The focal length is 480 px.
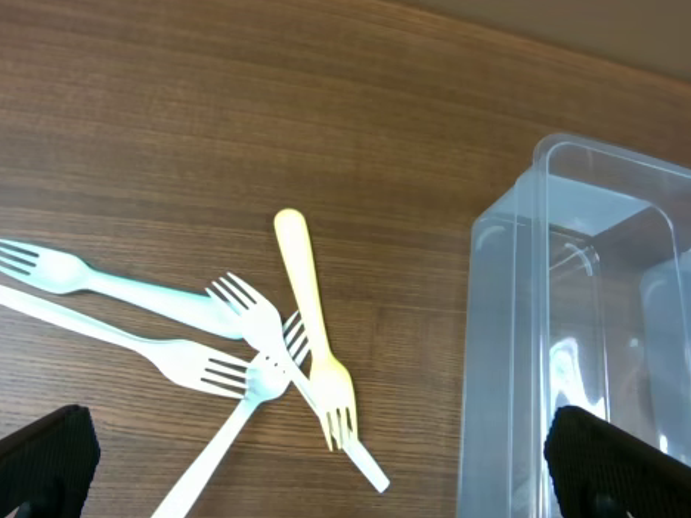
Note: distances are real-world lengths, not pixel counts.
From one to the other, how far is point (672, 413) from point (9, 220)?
466 millimetres

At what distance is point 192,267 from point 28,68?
187 millimetres

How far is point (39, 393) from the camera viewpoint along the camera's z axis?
0.867 ft

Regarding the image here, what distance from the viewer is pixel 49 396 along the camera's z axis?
265 millimetres

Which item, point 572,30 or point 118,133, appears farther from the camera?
point 572,30

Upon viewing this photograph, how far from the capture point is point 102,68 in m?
0.339

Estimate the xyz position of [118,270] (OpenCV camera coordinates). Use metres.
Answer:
(-0.144, 0.007, 0.297)

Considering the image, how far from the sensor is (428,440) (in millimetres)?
312

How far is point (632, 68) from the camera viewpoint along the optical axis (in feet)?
1.581

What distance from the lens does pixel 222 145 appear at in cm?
34.3

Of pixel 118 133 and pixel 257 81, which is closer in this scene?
pixel 118 133

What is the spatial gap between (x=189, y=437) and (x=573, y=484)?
240mm

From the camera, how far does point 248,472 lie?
0.916 feet

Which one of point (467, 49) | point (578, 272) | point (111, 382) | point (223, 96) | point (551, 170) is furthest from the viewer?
point (467, 49)

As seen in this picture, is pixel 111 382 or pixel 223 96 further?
pixel 223 96

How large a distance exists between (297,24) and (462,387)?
12.40 inches

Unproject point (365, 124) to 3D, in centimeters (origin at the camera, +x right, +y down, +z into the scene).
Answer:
(1.5, -10.6, 38.0)

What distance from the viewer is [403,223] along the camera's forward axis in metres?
0.359

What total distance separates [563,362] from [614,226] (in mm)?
108

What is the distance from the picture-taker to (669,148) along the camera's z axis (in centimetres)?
45.8

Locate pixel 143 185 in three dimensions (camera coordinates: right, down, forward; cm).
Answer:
(-13.7, -5.0, 31.9)

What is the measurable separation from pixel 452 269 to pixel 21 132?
1.030 feet

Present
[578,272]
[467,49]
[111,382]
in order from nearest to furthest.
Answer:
1. [111,382]
2. [578,272]
3. [467,49]
